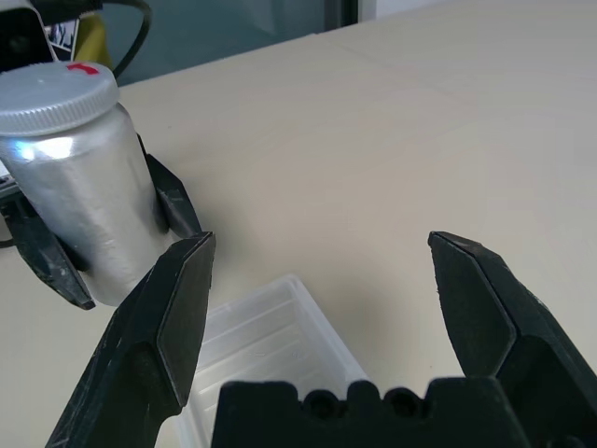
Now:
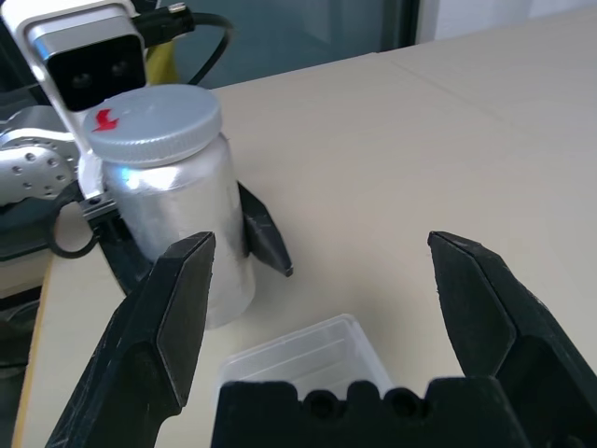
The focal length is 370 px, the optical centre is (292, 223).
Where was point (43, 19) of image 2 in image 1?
out of view
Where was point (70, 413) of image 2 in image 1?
on the gripper
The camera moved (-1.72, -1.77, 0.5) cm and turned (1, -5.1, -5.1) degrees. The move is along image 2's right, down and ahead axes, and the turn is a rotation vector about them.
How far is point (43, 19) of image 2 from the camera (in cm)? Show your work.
Match in image 1: out of view, so can't triangulate
Estimated depth ~ 13.1 cm
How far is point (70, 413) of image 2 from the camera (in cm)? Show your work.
Match in image 1: it moves with the camera, so can't triangulate
Estimated depth ~ 6.4 cm
